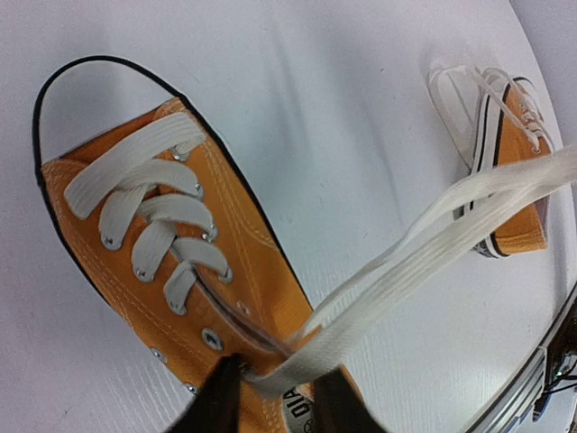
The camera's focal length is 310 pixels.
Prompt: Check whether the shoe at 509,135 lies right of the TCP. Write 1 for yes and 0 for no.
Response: 1

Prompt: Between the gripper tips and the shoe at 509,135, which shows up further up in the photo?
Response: The shoe at 509,135.

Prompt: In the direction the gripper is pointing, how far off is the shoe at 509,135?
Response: 6.7 in.

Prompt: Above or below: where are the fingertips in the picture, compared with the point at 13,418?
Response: Above.

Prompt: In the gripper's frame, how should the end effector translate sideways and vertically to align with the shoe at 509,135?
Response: 8.3 in to the right, 2.1 in up.

